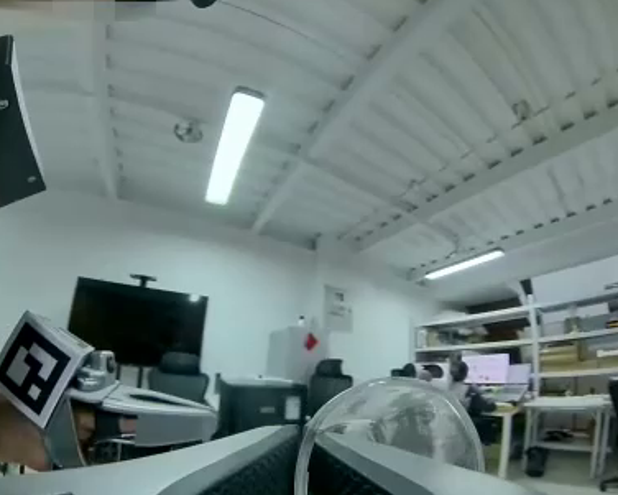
Query: Who's closer to the camera, the spot at x=459, y=254 or the spot at x=488, y=443?
Result: spot at x=488, y=443
Query: Estimate the distance that separates the spot at x=488, y=443 and the spot at x=513, y=194. Measure in m. A rough figure will do. Digits only.
Result: 4.0
Query: The spot at x=242, y=390: more than 3 m from the lens or not?
Result: no
Query: Depth check: which is nearer the camera, the spot at x=347, y=134 or the spot at x=513, y=194?
Result: spot at x=347, y=134
Query: Estimate how far from the lens the spot at x=252, y=257 is. Measure in m. A rough figure will do. Digits only.
Result: 4.7
Query: How much is the distance from the spot at x=140, y=379 to the spot at x=347, y=134? Measure in m. A rough figure will do. Digits only.
Result: 4.3
Query: Can you estimate how far the spot at x=459, y=254 is from the spot at x=242, y=390? Measure in m. A rough figure will do. Digits only.
Result: 6.2
